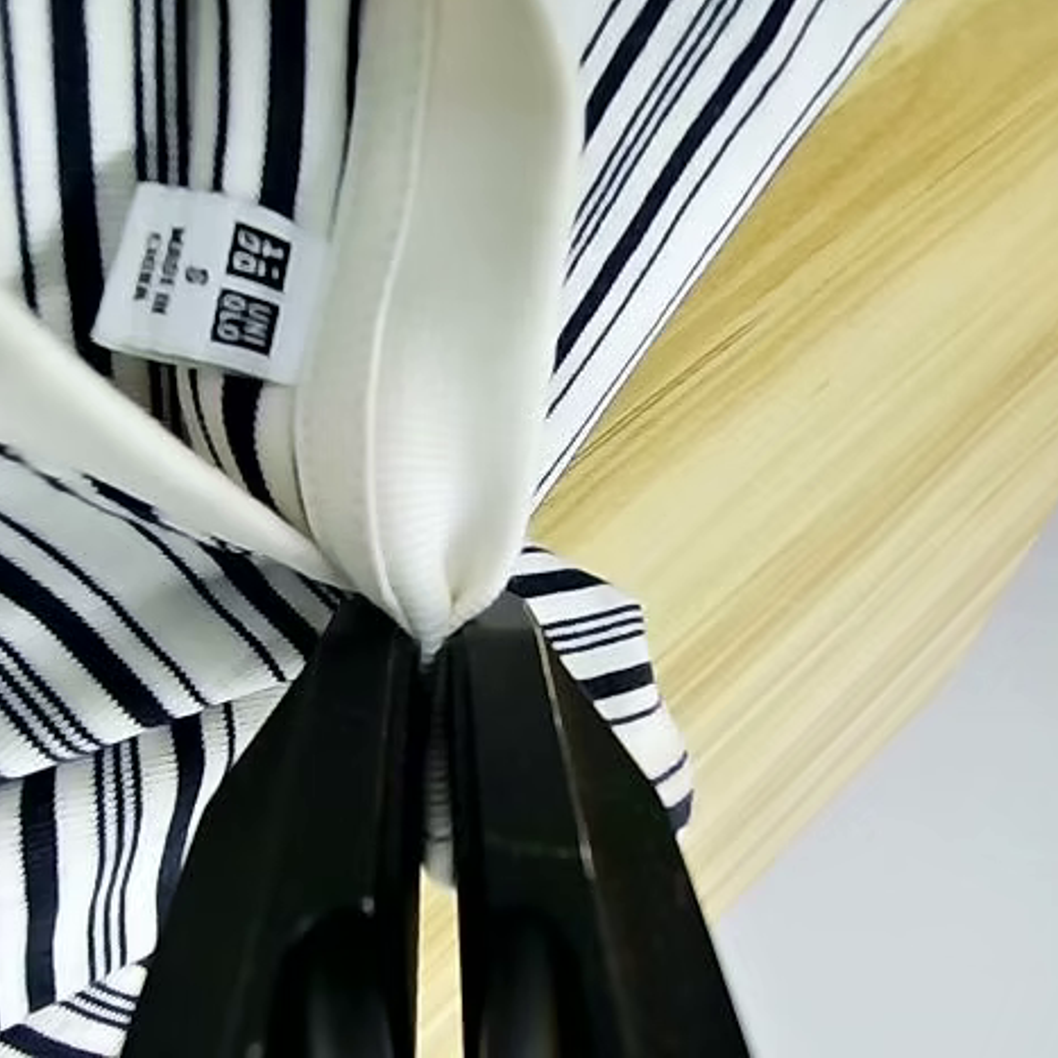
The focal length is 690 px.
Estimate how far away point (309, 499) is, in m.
0.084
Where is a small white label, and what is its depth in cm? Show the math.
Location: (214, 275)
Endpoints: (194, 363), (230, 199)
Apparent span = sqrt((230 - 194)^2 + (363 - 199)^2) = 168 px
Real span ≈ 1.9 cm
Depth = focal length * real span / apparent span = 690 * 1.9 / 168 = 7.8 cm
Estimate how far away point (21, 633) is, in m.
0.083
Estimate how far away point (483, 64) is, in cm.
7.5
